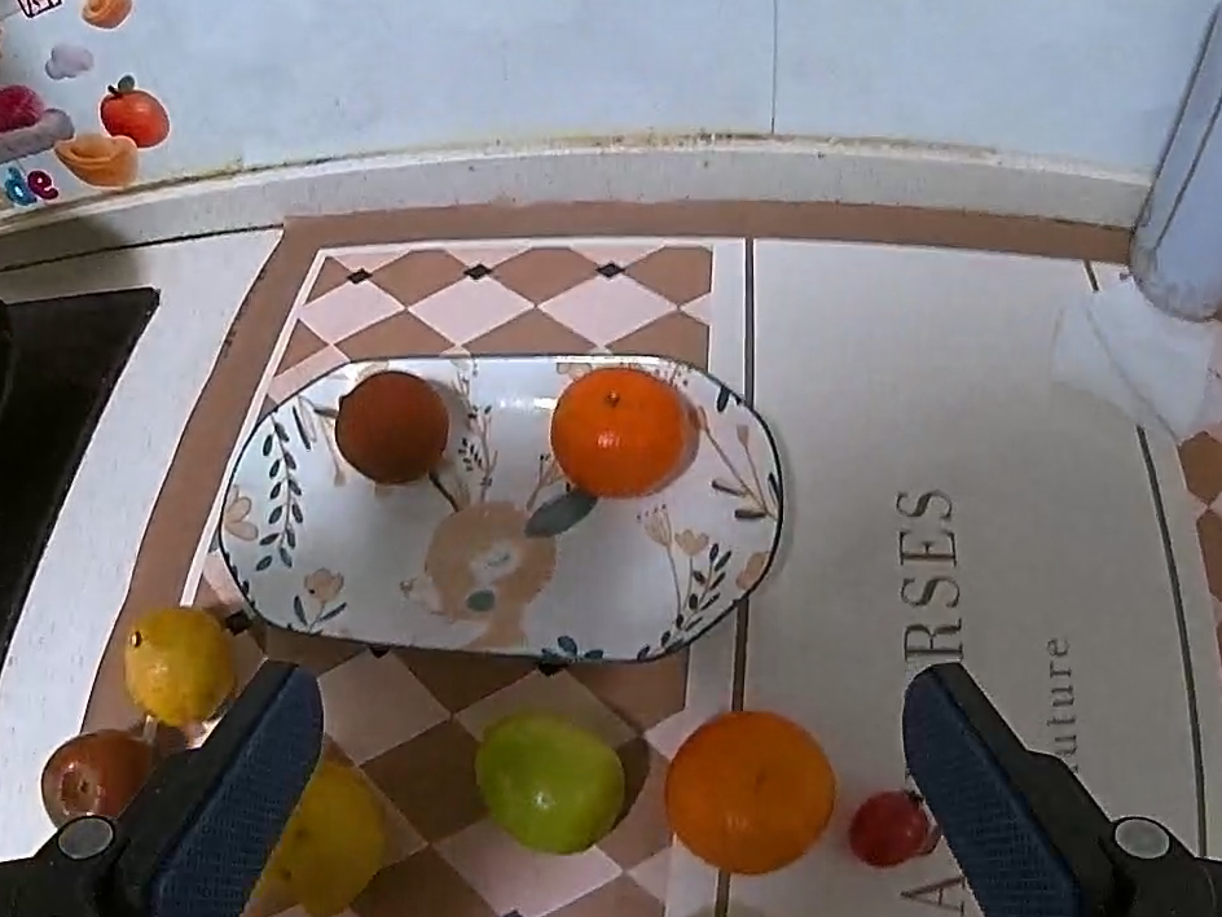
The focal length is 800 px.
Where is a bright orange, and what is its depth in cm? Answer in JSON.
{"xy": [623, 430], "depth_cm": 35.2}
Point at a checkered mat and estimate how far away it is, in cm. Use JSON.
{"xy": [487, 298], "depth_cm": 47.9}
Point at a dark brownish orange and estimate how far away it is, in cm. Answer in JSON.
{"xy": [392, 428], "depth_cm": 37.0}
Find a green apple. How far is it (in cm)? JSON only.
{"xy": [552, 780], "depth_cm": 28.0}
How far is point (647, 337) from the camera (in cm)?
44.8
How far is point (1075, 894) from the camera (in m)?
0.061
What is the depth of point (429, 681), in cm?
35.3
